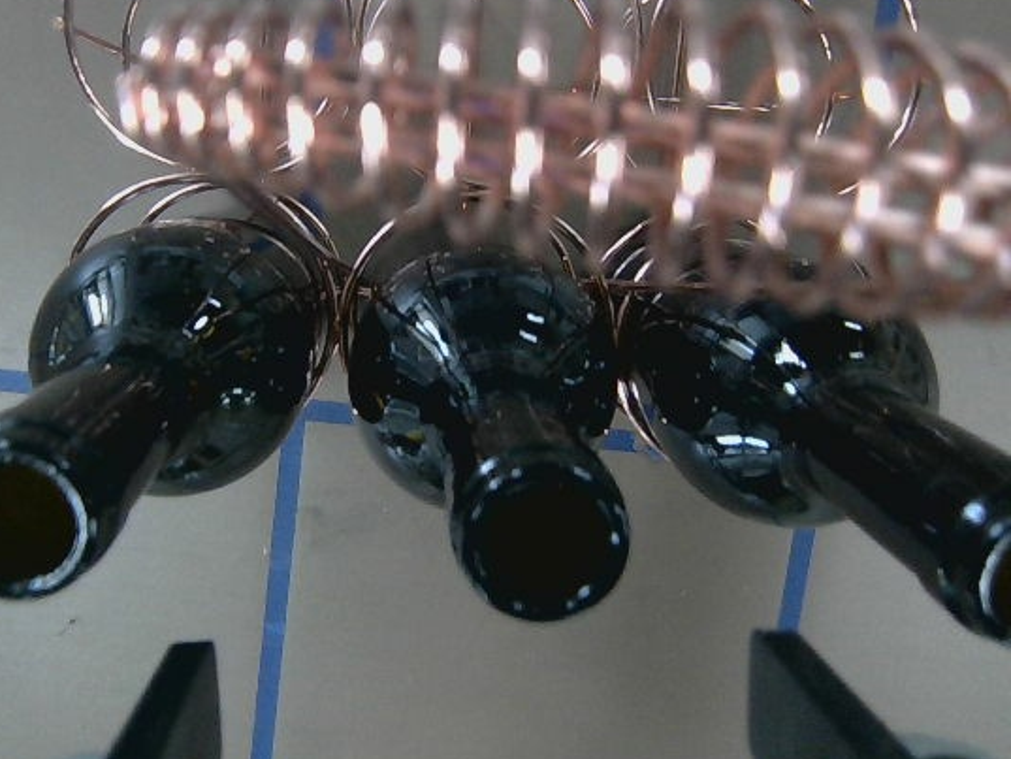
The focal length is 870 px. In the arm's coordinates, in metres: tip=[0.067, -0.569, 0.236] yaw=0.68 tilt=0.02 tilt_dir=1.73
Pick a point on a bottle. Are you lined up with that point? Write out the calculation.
Bottle: pixel (179, 338)
Spot straight below the gripper: (436, 425)
Gap right in the image ≈ -0.062 m
Gap up in the image ≈ 0.057 m
Image right, in the arm's axes = (cos(yaw), sin(yaw)) = (cos(0.68), sin(0.68)) = (0.778, 0.629)
Image up, in the arm's axes = (-sin(yaw), cos(yaw)) = (-0.629, 0.778)
Move = gap right × image right + gap up × image up = -0.062 × (0.778, 0.629) + 0.057 × (-0.629, 0.778) = (-0.084, 0.005) m
Goal = tip + move = (0.067, -0.569) + (-0.084, 0.005) = (-0.017, -0.564) m
Distance to move = √((-0.084)² + 0.005²) = 0.084 m
Lined up (within 0.02 m)? 0.084 ≥ 0.02, so no
